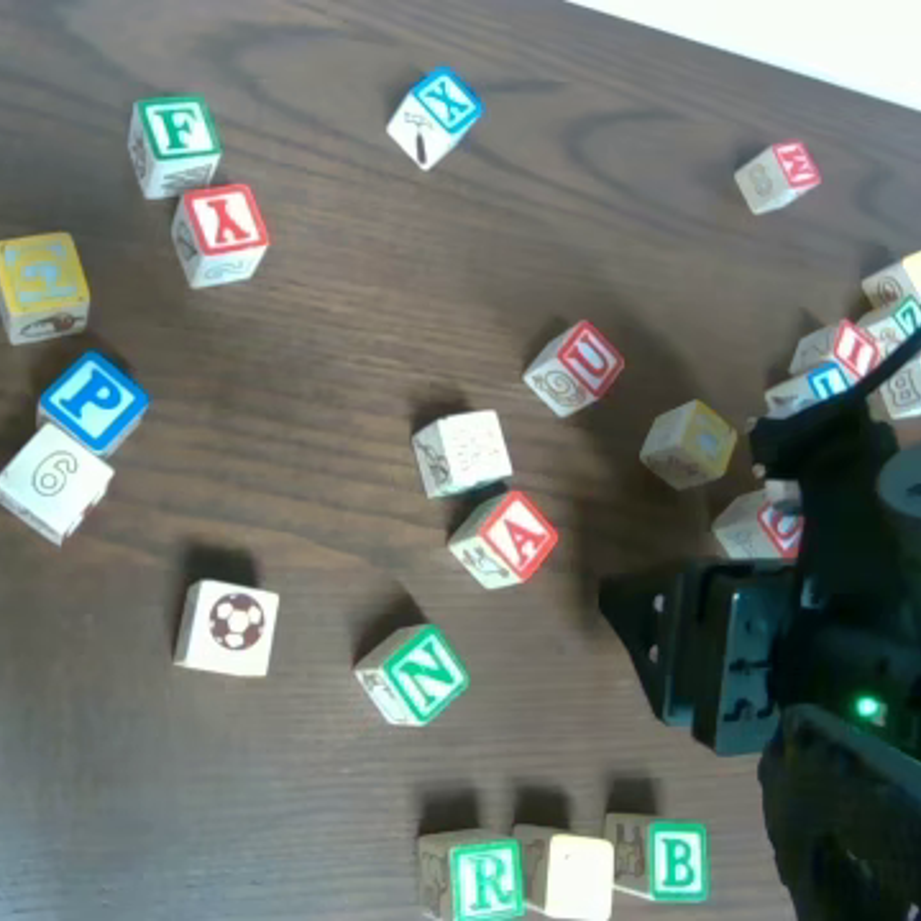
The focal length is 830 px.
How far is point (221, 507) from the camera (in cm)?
34.5
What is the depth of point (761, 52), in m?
0.557
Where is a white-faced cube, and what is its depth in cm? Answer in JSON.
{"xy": [55, 477], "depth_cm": 29.4}
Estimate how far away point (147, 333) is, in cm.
35.4
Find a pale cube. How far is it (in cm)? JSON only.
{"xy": [579, 367], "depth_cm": 39.4}
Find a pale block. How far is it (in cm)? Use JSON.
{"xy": [231, 612], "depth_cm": 30.5}
